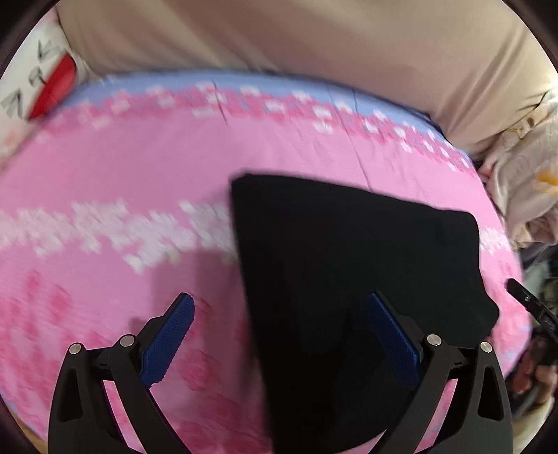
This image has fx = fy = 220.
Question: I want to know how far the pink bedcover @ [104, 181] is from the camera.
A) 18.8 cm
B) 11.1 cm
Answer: A

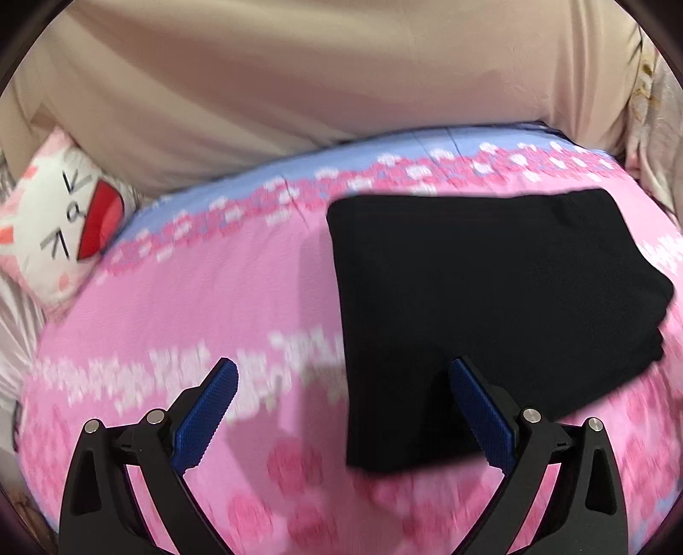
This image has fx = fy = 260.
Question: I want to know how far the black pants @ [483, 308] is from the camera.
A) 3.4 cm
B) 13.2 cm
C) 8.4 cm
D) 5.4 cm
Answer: B

